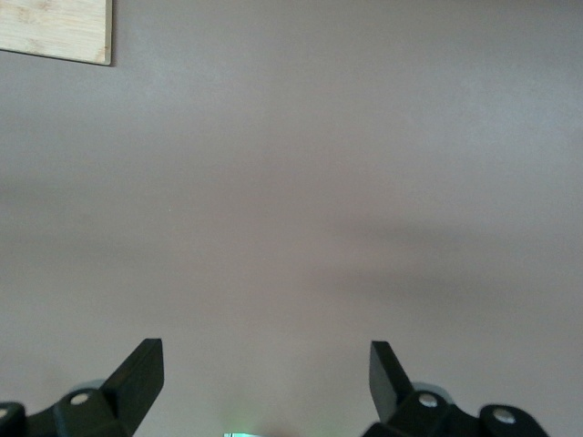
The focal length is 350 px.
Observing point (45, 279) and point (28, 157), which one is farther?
point (45, 279)

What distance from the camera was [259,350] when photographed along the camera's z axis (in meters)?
0.612

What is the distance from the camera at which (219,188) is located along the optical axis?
54.7 cm

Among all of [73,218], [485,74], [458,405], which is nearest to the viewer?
[485,74]

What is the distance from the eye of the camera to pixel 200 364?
0.619 metres

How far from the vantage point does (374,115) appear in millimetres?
520

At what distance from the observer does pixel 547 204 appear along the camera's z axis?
0.548 metres

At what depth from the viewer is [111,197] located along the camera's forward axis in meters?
0.551

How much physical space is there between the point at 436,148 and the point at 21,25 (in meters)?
0.621

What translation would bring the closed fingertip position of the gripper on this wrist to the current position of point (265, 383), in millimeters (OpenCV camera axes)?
(-40, 233, 463)

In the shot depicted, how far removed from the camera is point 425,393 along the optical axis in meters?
0.108

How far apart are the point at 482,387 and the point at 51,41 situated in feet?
2.907

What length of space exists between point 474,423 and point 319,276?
0.480 meters

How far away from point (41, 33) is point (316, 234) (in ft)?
1.608

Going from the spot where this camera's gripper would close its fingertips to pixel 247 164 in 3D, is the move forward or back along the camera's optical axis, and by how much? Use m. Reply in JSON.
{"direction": "forward", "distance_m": 0.374}

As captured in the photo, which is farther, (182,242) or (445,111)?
(182,242)

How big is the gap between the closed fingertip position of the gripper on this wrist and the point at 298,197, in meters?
0.397

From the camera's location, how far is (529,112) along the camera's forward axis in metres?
0.517

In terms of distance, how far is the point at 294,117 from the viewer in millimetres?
522

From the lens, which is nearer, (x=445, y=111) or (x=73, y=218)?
(x=445, y=111)

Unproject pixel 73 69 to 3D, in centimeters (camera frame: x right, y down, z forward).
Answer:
(-32.1, -21.9, 50.8)

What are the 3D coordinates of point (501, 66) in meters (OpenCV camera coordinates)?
(0.299, -0.221, 0.503)

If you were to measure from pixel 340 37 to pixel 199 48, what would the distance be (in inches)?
7.88

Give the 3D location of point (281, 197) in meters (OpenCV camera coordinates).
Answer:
(-0.020, -0.035, 0.549)

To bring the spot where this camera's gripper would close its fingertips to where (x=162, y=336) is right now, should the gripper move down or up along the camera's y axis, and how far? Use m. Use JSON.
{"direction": "down", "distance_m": 0.142}

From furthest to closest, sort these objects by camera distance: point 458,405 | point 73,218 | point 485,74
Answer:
point 458,405
point 73,218
point 485,74

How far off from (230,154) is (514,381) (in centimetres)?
62.8
